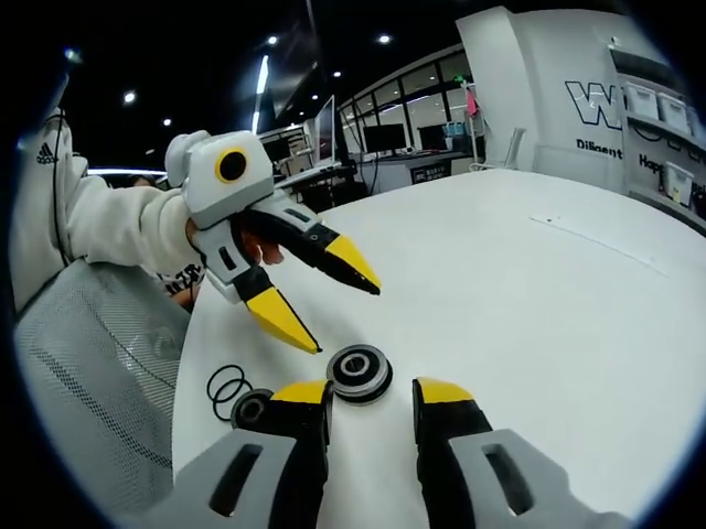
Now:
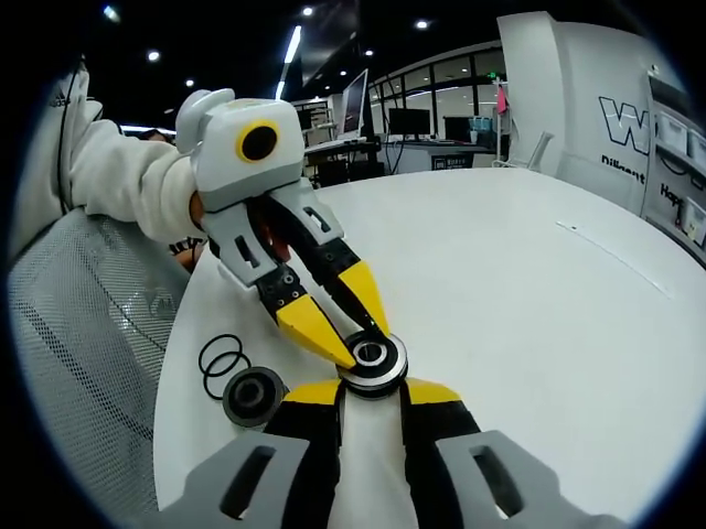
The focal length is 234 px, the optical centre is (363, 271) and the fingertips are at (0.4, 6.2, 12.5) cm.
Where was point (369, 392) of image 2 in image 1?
[354, 398]
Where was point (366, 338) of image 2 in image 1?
[352, 352]
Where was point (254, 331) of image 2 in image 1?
[250, 356]
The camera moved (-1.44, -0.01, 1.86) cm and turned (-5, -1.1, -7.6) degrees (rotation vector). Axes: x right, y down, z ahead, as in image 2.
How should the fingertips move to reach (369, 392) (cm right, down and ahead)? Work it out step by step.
In image 1: (354, 398)
Lens distortion: too large to triangulate
Estimated depth ≈ 11.4 cm
Right of the camera ≈ 0.3 cm
Down from the camera ≈ 6.5 cm
From the fingertips = (right, down, depth) - fingertips = (0.3, 6.5, 11.4) - (0.4, 6.2, 12.5) = (-0.1, 0.3, -1.1) cm
Would closing now pinch that exact spot? yes
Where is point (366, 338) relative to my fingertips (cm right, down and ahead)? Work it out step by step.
In image 1: (352, 352)
Lens distortion: too large to triangulate
Estimated depth ≈ 13.1 cm
Right of the camera ≈ 0.2 cm
Down from the camera ≈ 3.9 cm
From the fingertips = (right, down, depth) - fingertips = (0.2, 3.9, 13.1) - (0.4, 6.2, 12.5) = (-0.2, -2.3, 0.6) cm
Would closing now pinch that exact spot? no
